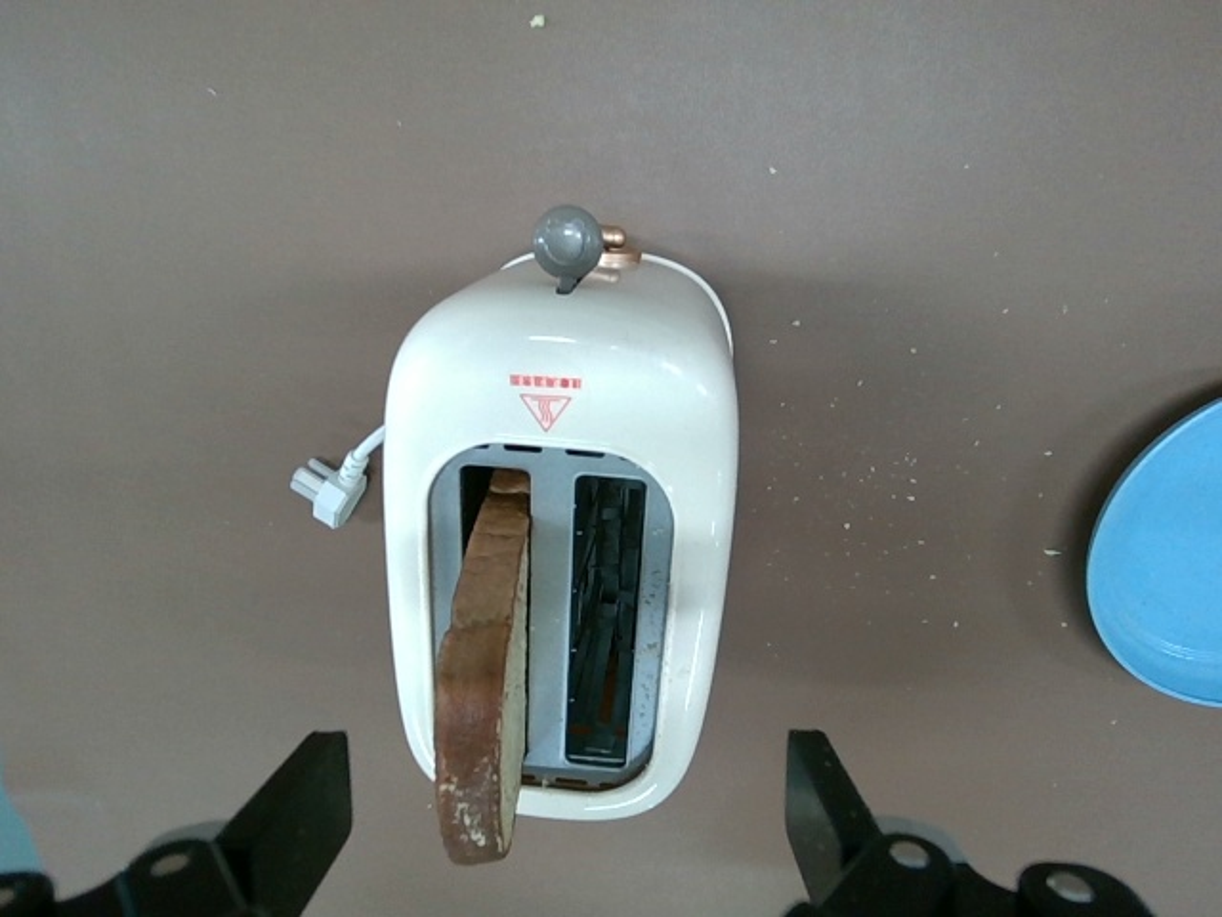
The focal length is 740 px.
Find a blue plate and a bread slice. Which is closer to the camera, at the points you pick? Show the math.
Blue plate: at (1156, 545), depth ≈ 40.6 cm
Bread slice: at (482, 660), depth ≈ 21.7 cm
Compare the depths: 21.7 < 40.6
Answer: bread slice
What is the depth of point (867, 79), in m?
0.348
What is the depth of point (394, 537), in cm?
27.4
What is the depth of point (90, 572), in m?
0.485
